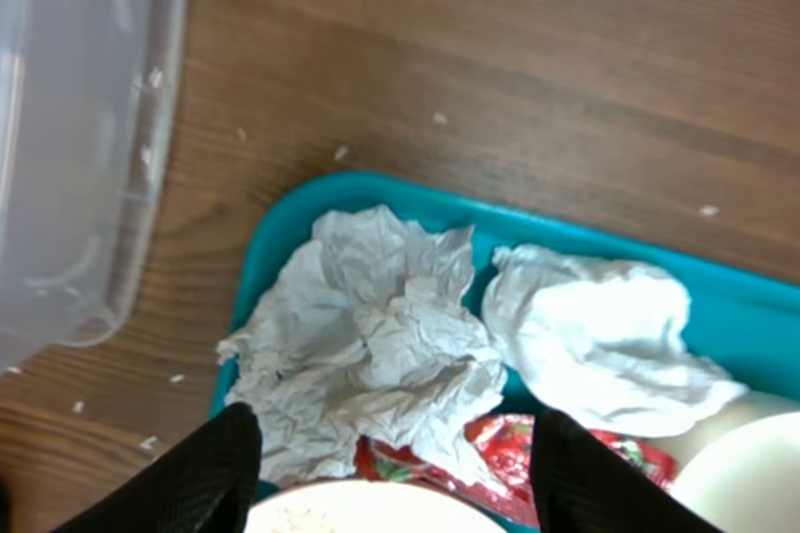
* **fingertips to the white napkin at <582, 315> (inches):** 5
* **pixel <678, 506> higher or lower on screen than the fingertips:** lower
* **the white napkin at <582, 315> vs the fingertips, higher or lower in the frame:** higher
